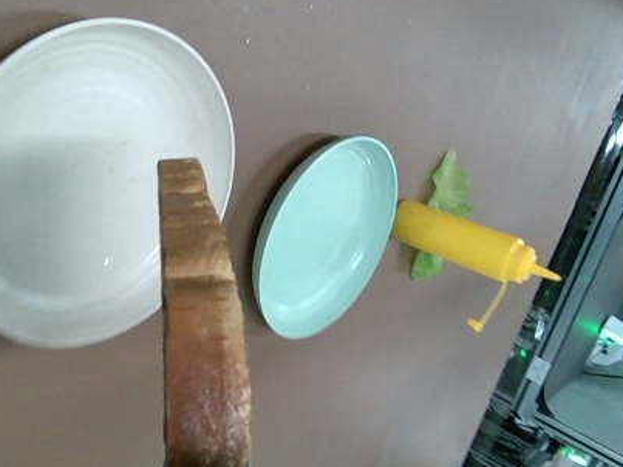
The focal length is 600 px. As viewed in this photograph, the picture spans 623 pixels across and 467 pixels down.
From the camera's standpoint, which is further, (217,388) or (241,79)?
(241,79)

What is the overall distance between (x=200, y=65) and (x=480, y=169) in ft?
1.937

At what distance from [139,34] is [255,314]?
11.82 inches

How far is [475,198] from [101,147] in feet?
2.166

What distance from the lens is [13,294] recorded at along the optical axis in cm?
33.8

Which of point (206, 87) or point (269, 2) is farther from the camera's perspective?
point (269, 2)

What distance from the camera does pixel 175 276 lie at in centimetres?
13.8

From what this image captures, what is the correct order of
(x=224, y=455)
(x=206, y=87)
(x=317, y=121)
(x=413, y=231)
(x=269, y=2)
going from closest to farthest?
(x=224, y=455) < (x=206, y=87) < (x=269, y=2) < (x=317, y=121) < (x=413, y=231)

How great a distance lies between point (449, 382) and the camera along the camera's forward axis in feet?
3.833

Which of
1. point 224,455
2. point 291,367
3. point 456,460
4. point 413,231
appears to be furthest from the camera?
point 456,460

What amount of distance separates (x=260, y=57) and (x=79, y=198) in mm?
176

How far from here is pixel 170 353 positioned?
4.79 inches

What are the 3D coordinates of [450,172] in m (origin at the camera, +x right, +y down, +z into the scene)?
(0.172, -0.076, 0.780)

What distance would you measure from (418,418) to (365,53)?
75.5 centimetres

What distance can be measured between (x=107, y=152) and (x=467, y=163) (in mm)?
580

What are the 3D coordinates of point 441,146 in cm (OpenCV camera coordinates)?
(15.5, -10.5, 75.1)

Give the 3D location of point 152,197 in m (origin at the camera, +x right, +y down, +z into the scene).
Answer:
(-0.109, -0.025, 0.402)

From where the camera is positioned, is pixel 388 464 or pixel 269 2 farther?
pixel 388 464

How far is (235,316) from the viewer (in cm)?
12.9

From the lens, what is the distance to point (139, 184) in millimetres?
391

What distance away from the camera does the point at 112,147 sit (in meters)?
0.363

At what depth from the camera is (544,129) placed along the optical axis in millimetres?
1037

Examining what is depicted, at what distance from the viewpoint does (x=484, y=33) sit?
0.730 m
